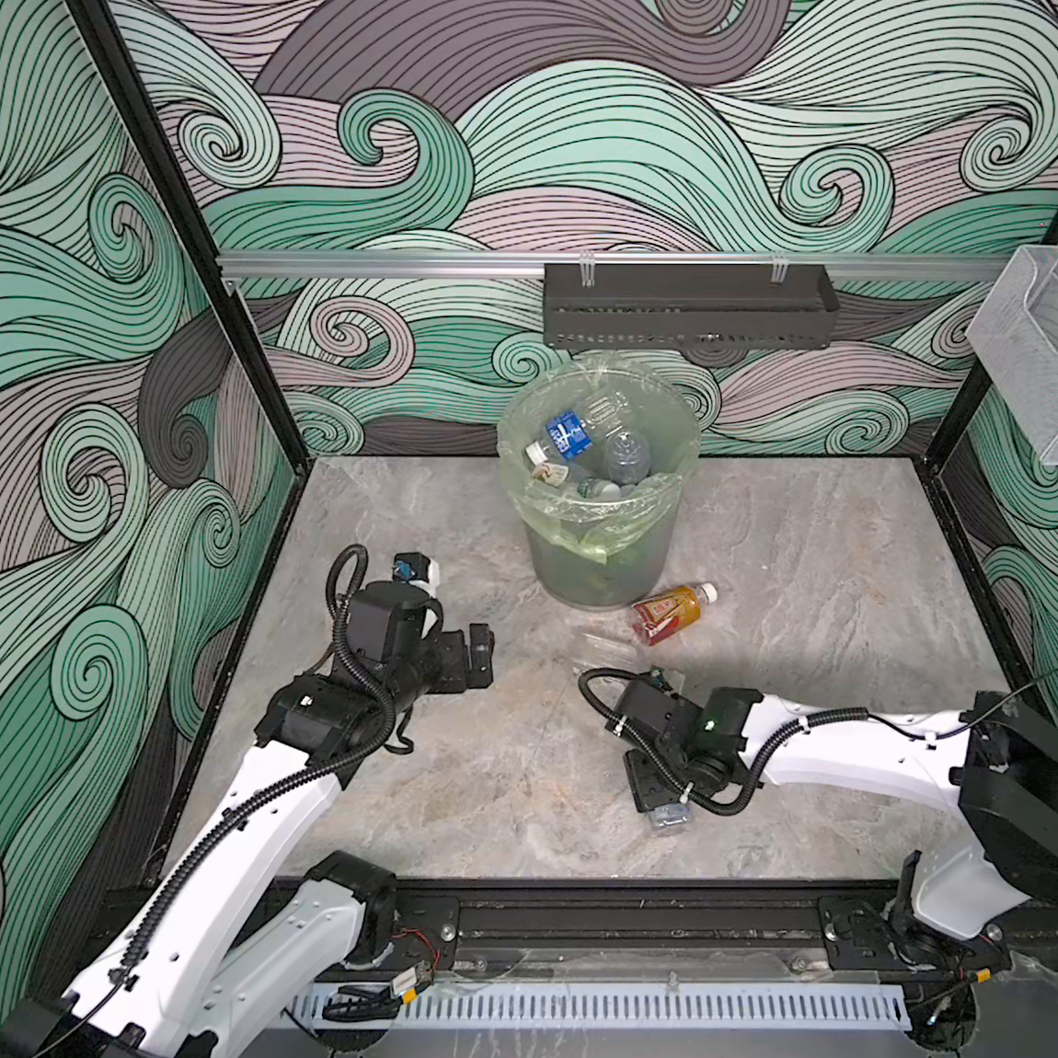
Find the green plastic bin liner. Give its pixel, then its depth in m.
(664, 407), 0.944 m
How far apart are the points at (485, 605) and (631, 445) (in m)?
0.34
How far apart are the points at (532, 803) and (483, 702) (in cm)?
15.6
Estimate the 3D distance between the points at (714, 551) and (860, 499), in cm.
29.7
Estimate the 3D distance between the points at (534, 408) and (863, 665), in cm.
60.2
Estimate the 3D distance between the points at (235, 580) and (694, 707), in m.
0.78
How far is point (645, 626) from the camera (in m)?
0.95
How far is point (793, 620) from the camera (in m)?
1.02
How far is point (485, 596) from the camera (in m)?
1.05
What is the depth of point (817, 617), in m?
1.02
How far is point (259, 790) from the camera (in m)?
0.47
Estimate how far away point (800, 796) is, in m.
0.85
